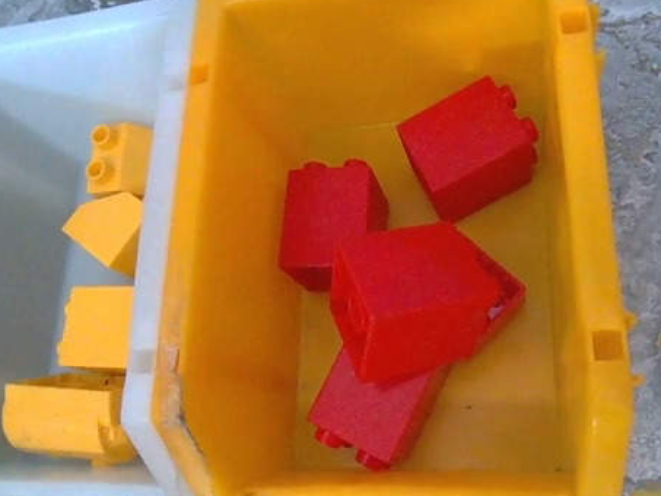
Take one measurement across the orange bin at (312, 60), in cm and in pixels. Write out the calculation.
Physical size ≈ 12.1 cm
Opposite edges: (170, 241), (616, 264)
Apparent size = √((616 - 170)² + (264 - 241)²) = 447 px
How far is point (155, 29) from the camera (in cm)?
19.1
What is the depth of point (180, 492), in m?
0.170
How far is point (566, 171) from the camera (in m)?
0.144
